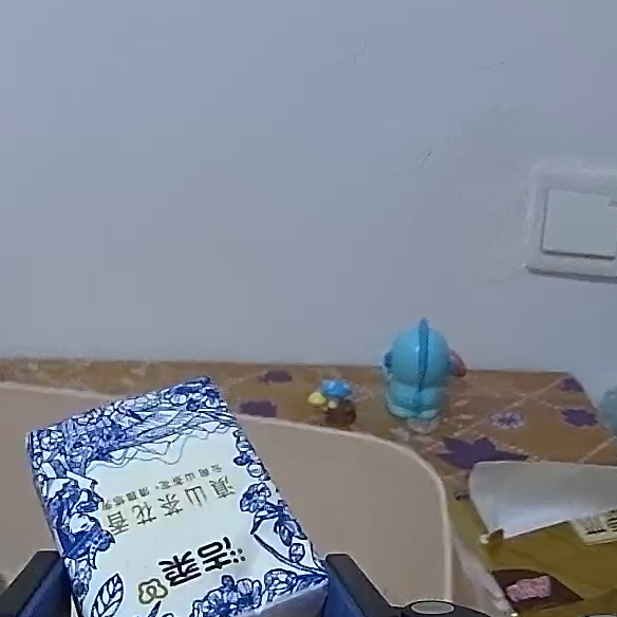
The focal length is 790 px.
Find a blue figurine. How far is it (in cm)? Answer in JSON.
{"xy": [419, 373], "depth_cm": 53.4}
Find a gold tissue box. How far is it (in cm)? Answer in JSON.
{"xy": [604, 547], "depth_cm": 31.0}
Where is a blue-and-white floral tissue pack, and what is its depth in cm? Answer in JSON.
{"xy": [176, 531], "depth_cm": 13.2}
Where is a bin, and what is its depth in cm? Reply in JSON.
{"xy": [419, 494], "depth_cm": 28.6}
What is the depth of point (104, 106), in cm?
56.7
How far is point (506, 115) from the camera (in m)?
0.537
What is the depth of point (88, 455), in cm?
14.5
